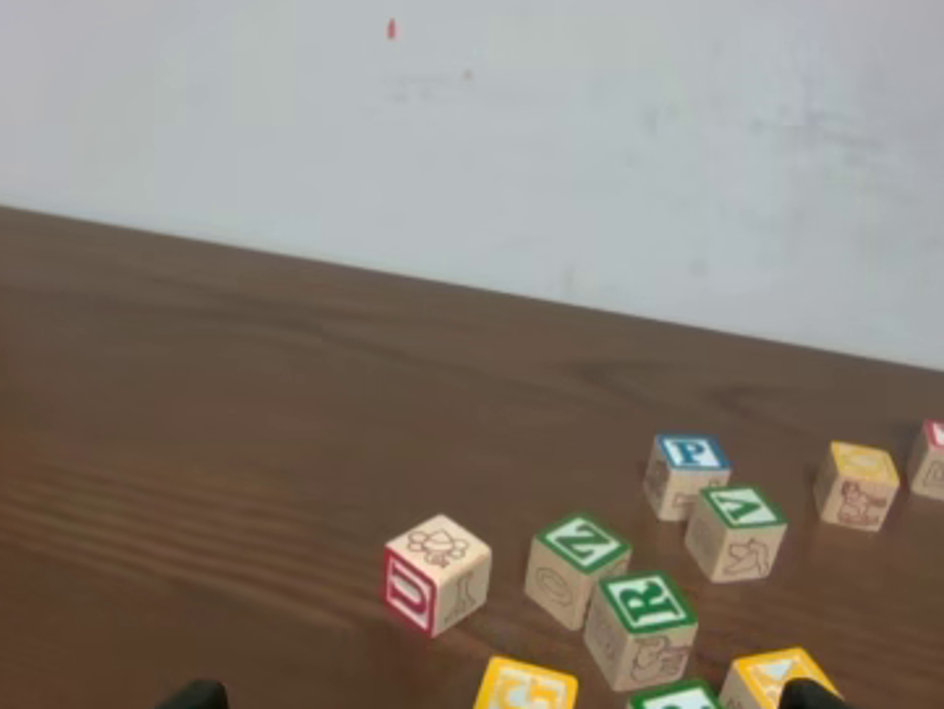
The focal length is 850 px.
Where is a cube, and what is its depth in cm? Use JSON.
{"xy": [579, 555], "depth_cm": 33.1}
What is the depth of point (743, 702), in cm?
28.5
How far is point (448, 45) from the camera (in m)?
0.548
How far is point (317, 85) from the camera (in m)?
0.575
